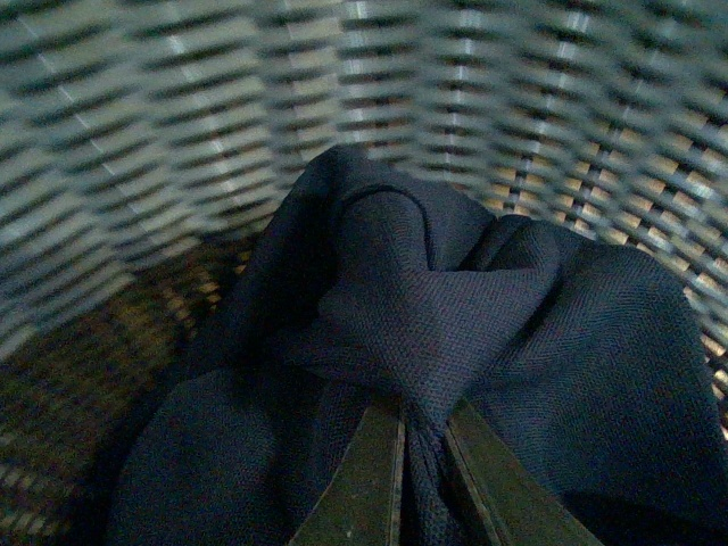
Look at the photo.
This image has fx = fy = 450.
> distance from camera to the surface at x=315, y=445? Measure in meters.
0.095 m
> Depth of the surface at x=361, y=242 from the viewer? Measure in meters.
0.096 m
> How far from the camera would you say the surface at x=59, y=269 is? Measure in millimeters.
158 mm
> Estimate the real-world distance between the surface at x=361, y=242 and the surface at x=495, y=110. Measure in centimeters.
11.8 cm
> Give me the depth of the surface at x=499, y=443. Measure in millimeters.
74 mm
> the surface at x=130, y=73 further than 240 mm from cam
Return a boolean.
False
